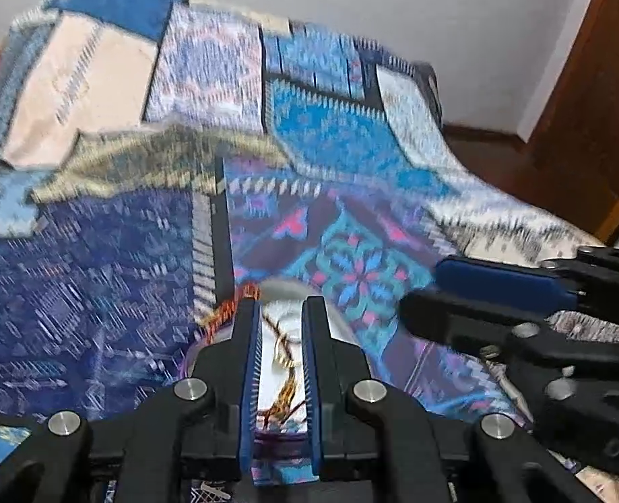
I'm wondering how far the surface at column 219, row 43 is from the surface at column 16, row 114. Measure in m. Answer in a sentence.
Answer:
The straight-line distance between the surface at column 16, row 114 and the surface at column 219, row 43 is 0.364 m.
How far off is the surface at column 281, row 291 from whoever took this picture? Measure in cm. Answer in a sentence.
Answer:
In camera coordinates, the surface at column 281, row 291 has a depth of 24.0 cm.
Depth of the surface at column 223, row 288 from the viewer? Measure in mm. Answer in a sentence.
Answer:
The surface at column 223, row 288 appears at a camera distance of 255 mm.
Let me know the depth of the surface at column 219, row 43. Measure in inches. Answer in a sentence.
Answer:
In camera coordinates, the surface at column 219, row 43 has a depth of 24.1 in.
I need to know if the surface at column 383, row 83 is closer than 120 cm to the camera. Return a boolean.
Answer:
True
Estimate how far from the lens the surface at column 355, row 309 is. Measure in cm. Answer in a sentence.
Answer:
The surface at column 355, row 309 is at a depth of 28.4 cm.
